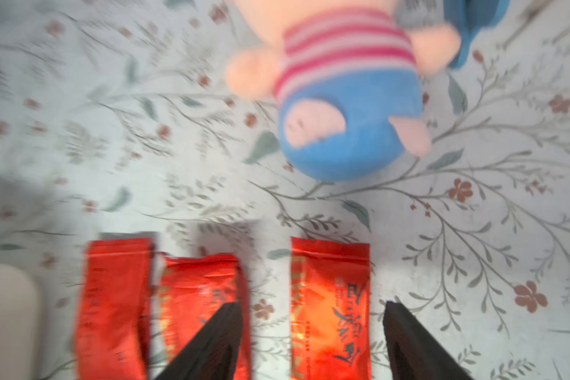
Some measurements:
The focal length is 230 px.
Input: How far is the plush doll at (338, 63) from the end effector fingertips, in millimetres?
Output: 108 mm
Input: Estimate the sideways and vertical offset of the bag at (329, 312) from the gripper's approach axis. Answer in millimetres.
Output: 11 mm right, then 47 mm down
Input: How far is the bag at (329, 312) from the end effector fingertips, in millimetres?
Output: 61 mm
